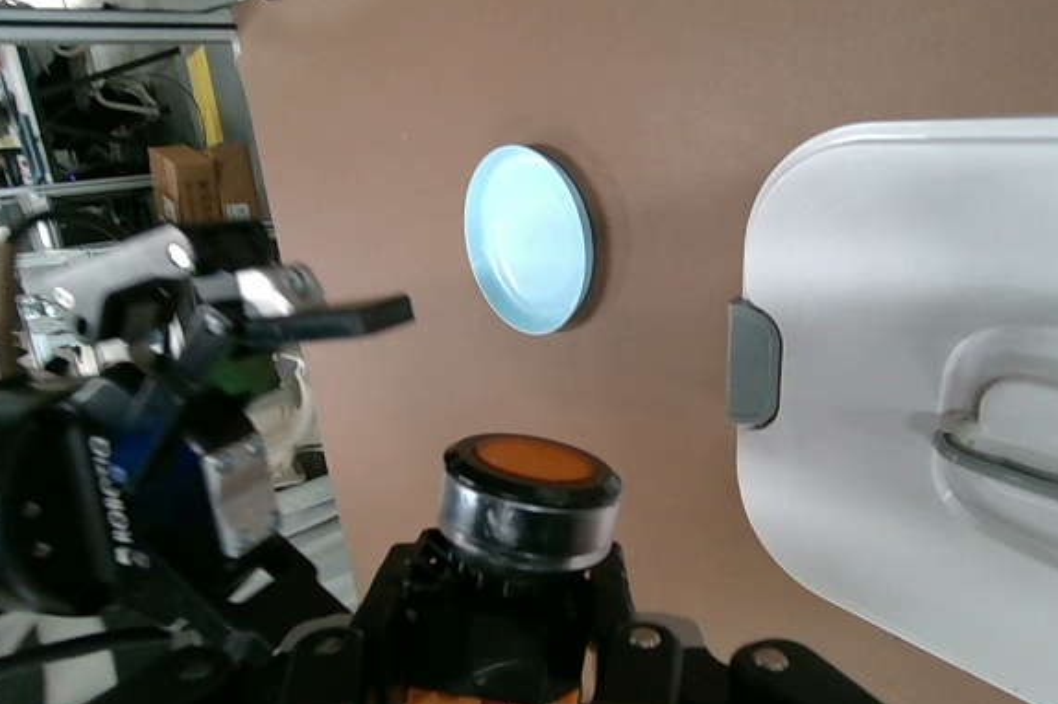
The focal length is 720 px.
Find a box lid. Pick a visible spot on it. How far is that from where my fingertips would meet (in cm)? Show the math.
Where the fingertips would meet: pixel (505, 579), depth ≈ 16.4 cm
Box lid: pixel (935, 382), depth ≈ 29.5 cm
Ahead = object depth - fingertip depth = 29.5 - 16.4 = 13.1 cm
Right of the fingertips ≈ 17.0 cm
Down from the fingertips ≈ -3.4 cm
Straight-line distance = √(ahead² + right² + down²) = √(13.1² + 17.0² + (-3.4)²) = 21.7 cm
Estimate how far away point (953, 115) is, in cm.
40.3
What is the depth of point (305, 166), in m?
1.065
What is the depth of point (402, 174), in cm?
86.2
